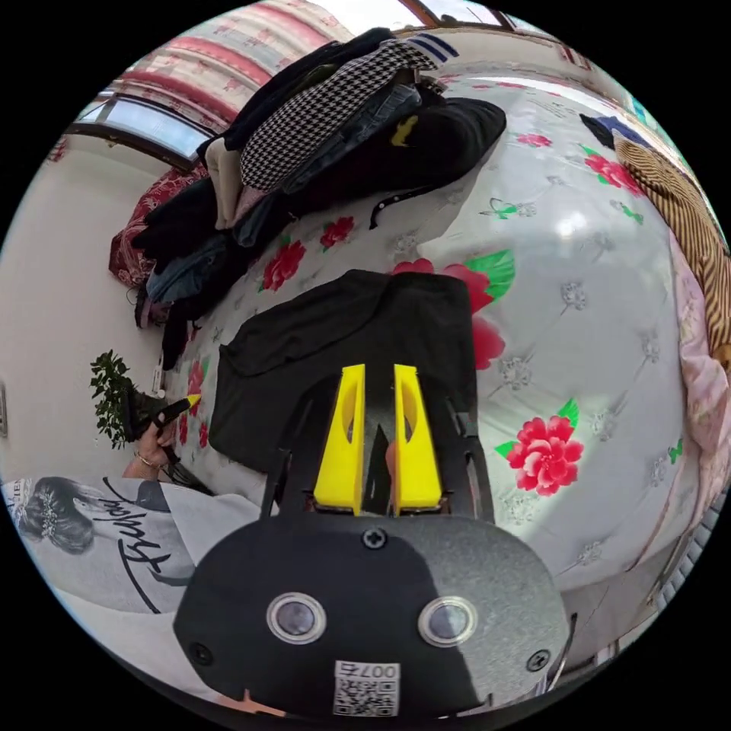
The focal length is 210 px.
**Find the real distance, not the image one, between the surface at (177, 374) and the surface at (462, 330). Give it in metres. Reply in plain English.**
Straight line: 1.222 metres.

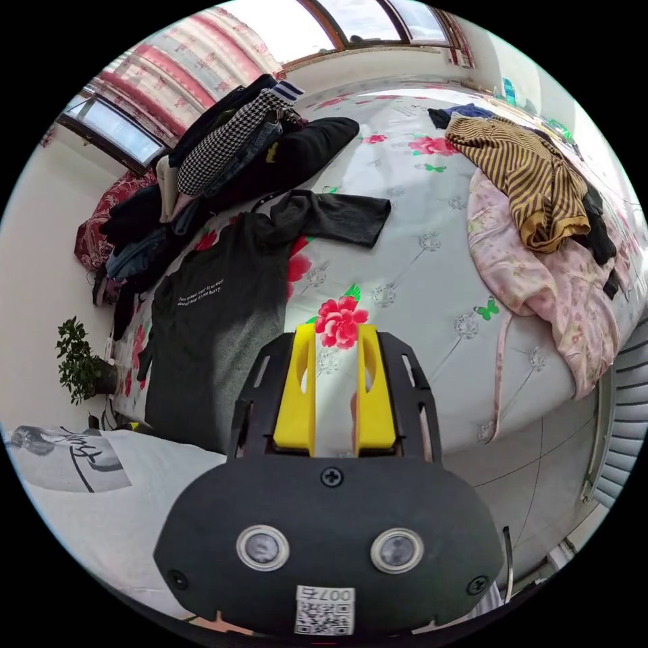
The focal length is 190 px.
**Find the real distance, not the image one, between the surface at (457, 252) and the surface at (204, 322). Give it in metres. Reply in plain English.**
Straight line: 0.536 metres.

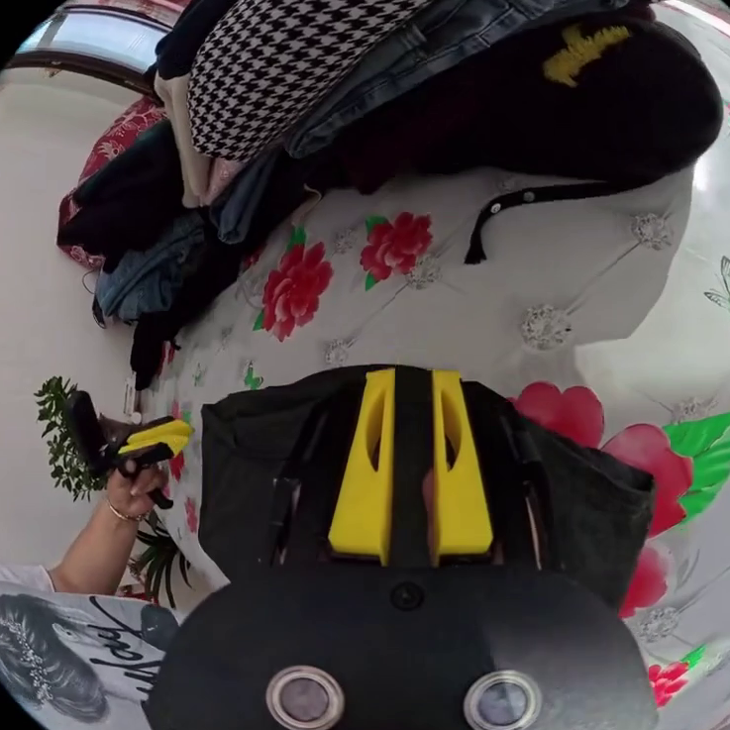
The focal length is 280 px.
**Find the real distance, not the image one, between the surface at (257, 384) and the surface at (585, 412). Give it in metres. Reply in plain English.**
Straight line: 0.386 metres.

